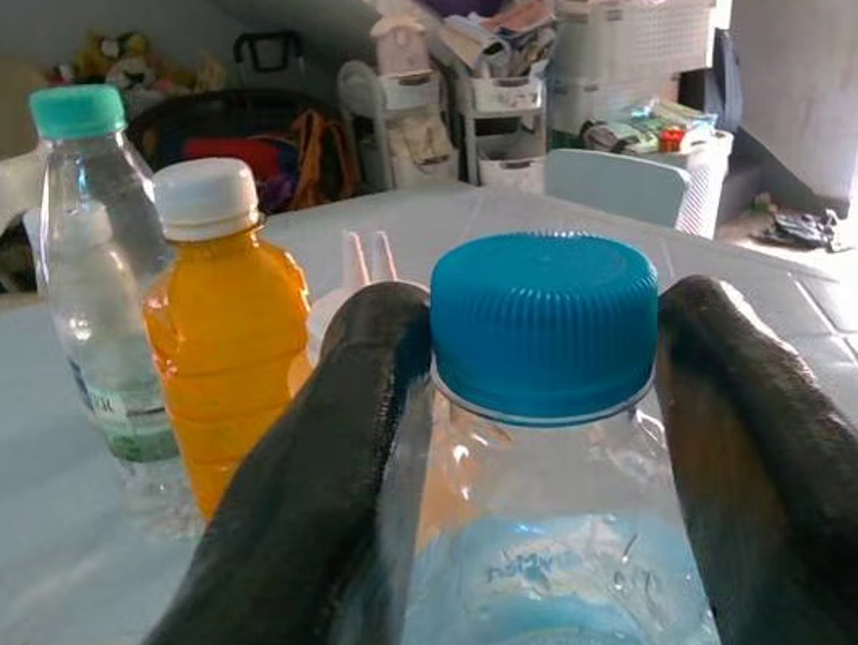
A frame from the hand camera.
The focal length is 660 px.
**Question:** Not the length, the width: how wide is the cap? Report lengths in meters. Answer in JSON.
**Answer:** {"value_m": 0.031}

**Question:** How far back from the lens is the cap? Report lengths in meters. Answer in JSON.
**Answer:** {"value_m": 0.084}

